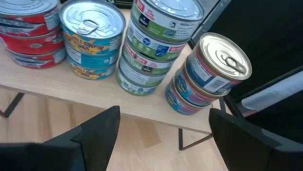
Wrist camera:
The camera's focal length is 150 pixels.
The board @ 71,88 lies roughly 194mm from the fingertips.
